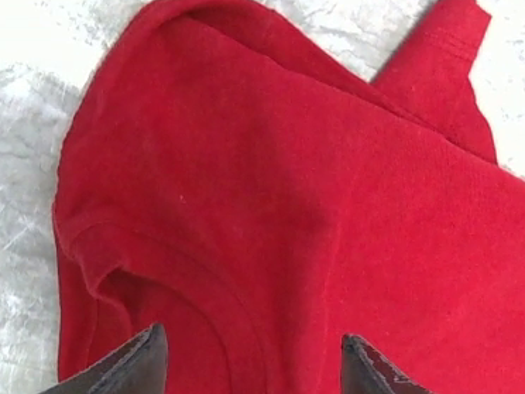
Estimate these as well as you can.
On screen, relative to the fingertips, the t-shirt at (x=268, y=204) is higher.
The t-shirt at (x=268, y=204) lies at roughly 0.26 m from the camera.
